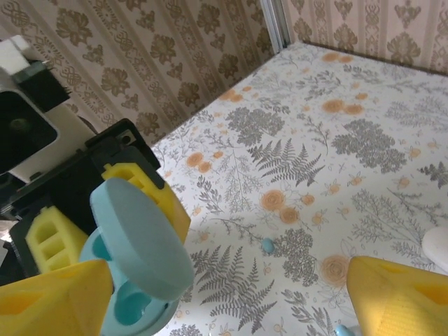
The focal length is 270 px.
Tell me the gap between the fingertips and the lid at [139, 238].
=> 3.3 centimetres
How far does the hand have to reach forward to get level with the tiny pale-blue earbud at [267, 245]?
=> 24.3 centimetres
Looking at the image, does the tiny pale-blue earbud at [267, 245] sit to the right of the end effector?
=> Yes
